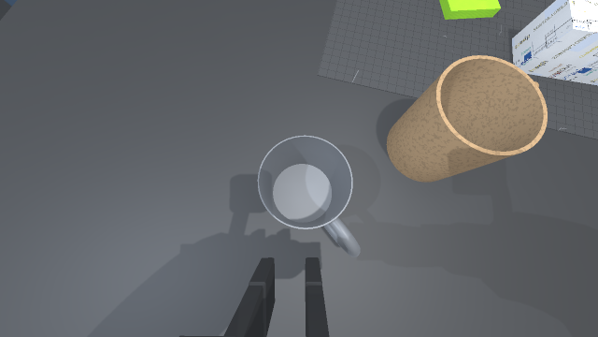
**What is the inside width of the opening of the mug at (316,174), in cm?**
7.5 cm

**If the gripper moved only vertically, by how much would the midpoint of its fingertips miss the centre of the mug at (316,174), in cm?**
6.7 cm

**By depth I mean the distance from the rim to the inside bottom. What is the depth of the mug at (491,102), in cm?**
9.8 cm

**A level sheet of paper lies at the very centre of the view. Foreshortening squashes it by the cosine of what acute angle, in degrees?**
15 deg

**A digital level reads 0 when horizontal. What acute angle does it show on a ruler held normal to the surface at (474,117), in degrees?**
0 deg

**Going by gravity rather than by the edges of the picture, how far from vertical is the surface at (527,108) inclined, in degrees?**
0 deg

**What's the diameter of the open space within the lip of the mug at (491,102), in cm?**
7.8 cm

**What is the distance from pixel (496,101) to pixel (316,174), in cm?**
18.0 cm

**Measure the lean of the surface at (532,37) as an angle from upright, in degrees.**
0 deg

